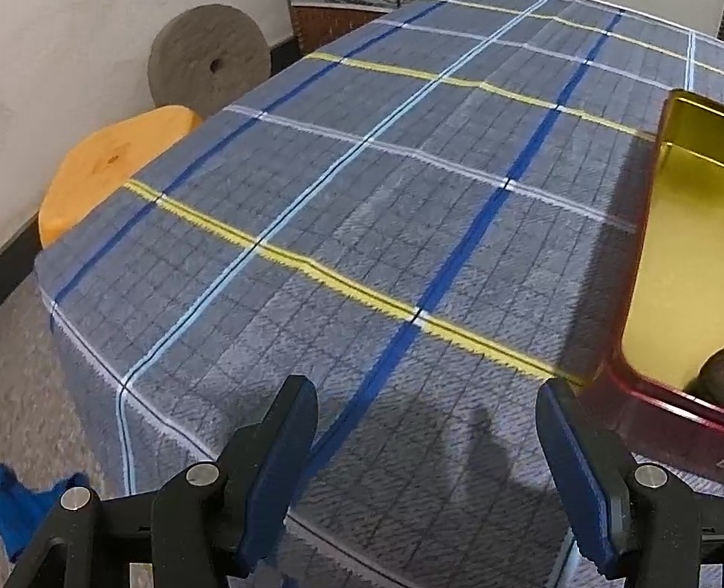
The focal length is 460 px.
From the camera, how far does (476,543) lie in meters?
0.14

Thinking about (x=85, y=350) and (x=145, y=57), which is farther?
(x=145, y=57)

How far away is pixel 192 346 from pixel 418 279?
4.67 inches

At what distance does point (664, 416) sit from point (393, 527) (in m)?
0.10

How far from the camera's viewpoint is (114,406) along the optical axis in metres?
0.21

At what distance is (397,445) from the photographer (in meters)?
0.18

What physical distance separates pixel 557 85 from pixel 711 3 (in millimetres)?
694

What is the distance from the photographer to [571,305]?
8.01 inches

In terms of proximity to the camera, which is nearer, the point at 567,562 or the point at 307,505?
the point at 567,562

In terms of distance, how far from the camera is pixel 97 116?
4.000ft

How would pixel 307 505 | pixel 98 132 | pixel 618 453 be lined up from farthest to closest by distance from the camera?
pixel 98 132
pixel 307 505
pixel 618 453

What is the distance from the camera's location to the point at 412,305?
0.22 meters

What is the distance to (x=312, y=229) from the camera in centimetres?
25.8

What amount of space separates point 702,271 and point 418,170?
18.3cm

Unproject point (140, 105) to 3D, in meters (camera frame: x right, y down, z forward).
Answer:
(-0.769, -0.609, 1.318)

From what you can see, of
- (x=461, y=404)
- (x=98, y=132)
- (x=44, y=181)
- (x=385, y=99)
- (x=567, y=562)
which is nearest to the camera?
(x=567, y=562)

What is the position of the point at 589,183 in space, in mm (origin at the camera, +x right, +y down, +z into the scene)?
(141, -68, 253)

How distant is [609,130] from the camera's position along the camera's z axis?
286mm

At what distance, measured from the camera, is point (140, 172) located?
1.059 ft

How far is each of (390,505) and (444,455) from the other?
3.0 cm

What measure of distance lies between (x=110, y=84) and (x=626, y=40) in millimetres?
1430

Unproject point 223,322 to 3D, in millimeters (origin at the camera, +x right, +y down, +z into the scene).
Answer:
(-71, 15, 226)
